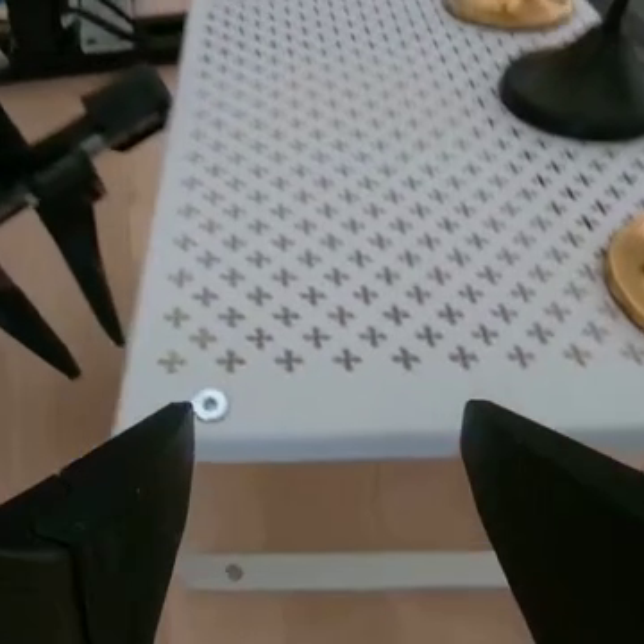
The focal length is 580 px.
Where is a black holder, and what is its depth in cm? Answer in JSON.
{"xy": [584, 90], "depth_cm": 22.8}
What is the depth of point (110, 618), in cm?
6.8
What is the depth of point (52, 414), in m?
0.308
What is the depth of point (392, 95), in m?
0.247
